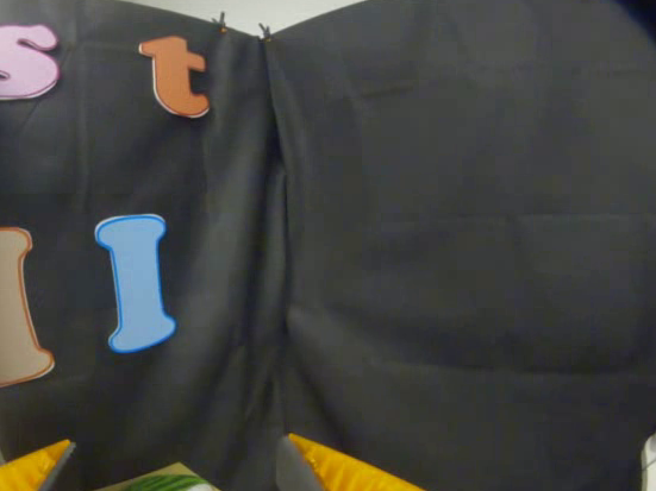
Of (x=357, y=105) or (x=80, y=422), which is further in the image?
(x=357, y=105)

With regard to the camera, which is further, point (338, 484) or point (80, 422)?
point (80, 422)

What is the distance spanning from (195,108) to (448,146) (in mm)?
560

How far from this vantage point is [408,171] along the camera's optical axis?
2.708 ft

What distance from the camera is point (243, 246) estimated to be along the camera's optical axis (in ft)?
2.768

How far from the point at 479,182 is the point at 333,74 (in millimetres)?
478

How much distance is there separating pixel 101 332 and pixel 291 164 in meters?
0.653

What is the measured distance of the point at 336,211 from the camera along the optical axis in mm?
910

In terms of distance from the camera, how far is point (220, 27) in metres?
0.939

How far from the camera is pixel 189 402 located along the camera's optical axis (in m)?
0.707

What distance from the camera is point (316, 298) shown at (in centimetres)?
92.4

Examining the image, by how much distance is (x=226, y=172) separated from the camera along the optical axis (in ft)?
2.774

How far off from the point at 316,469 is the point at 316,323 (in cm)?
80.2

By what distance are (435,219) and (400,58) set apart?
440 mm

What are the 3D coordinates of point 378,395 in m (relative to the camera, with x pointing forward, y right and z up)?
(0.801, 0.134, -0.363)

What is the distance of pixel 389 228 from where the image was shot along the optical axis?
0.842m

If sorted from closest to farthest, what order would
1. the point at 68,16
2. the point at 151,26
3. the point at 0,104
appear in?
the point at 0,104 → the point at 68,16 → the point at 151,26

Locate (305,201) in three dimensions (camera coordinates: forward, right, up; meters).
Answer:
(0.954, -0.053, 0.122)

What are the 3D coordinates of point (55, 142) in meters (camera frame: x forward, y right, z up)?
(0.526, -0.451, 0.227)

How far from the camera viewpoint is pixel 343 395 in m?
0.844

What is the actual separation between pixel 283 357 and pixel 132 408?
427mm

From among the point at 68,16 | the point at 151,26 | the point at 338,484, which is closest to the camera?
the point at 338,484
